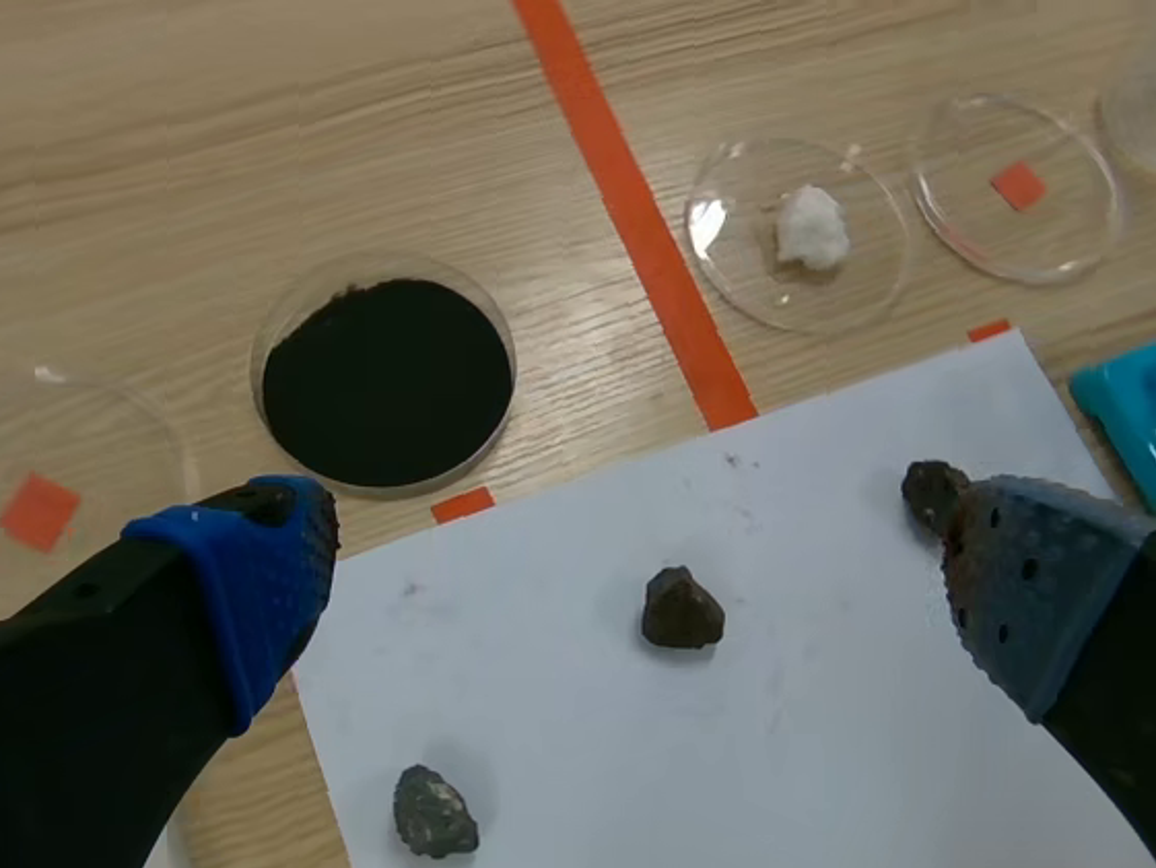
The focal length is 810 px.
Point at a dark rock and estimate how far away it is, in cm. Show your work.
Pixel: (435, 825)
Edge pixels: (406, 771), (450, 853)
Span in pixels = √((450 - 406)² + (853 - 771)²) = 93 px
Physical span ≈ 2.6 cm
Depth = focal length × physical span / span in pixels = 810 × 2.6 / 93 = 22.6 cm
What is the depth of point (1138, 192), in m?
0.35
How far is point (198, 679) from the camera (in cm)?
8.9
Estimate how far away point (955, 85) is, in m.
0.35
